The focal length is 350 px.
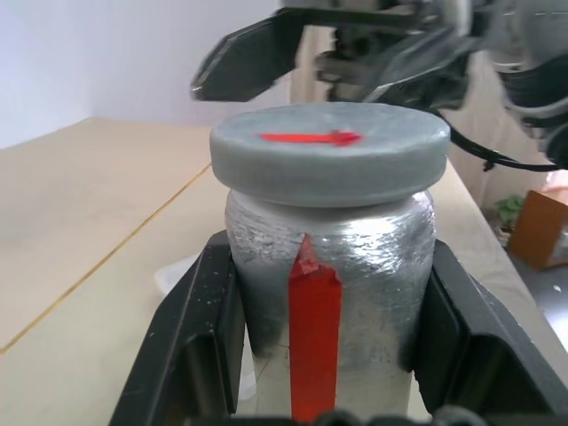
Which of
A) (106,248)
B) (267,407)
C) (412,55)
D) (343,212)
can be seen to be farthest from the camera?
(106,248)

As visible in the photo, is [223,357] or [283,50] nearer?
[223,357]

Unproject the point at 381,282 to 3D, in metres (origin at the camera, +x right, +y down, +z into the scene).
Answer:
(0.017, 0.012, 0.063)

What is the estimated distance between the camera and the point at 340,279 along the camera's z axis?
6.1 cm

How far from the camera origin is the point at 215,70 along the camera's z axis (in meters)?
0.121

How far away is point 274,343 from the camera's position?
0.074 meters

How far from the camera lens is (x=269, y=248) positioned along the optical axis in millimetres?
65

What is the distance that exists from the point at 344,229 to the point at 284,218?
1.1 cm

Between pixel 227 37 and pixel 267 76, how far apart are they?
2.4 cm

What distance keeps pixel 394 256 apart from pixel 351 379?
0.029 m

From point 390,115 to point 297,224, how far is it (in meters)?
0.035

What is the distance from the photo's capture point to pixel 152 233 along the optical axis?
371mm

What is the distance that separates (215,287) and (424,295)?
0.140 feet

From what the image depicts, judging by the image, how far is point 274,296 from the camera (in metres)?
0.068

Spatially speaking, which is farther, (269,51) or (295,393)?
(269,51)

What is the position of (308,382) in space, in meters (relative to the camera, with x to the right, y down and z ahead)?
(0.005, 0.034, 0.071)

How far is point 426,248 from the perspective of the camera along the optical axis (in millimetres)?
67

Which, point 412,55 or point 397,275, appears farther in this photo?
point 412,55

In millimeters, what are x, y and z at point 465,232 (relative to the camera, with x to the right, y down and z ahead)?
(188, 19, 365)

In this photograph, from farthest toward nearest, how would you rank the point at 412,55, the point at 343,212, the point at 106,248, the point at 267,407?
1. the point at 106,248
2. the point at 412,55
3. the point at 267,407
4. the point at 343,212

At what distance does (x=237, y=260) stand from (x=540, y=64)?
264 millimetres

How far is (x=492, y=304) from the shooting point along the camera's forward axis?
0.064 m

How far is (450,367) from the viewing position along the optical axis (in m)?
0.063
